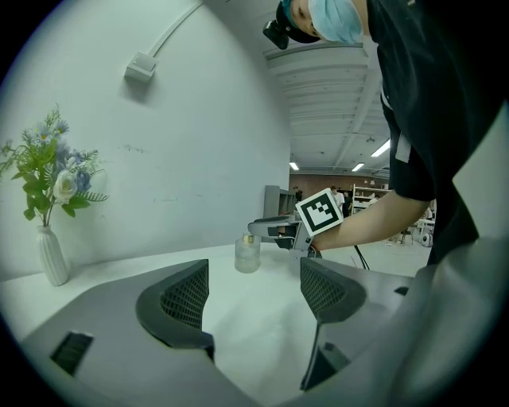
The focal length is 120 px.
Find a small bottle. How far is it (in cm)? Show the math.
Location: (246, 246)
Endpoints: (235, 253), (259, 253)
Size in the image = 259 - 235 = 24 px
True size ≈ 6.3 cm
Depth = focal length · true size / size in the image = 120 · 6.3 / 24 = 31.5 cm
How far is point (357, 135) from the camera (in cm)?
235.1
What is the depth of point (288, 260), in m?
0.38
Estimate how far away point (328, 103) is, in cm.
175.3
